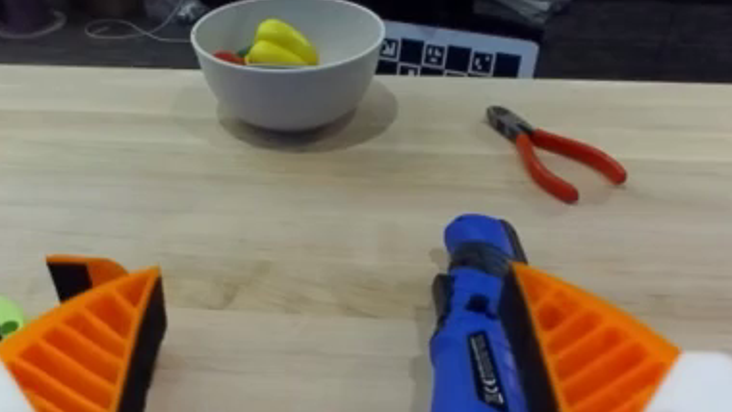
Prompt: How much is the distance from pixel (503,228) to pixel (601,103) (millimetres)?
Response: 263 mm

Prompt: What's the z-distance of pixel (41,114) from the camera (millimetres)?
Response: 585 mm

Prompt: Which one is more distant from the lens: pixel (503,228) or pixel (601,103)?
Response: pixel (601,103)

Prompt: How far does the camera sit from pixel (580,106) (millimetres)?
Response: 618 mm

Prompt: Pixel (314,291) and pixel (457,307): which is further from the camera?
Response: pixel (314,291)

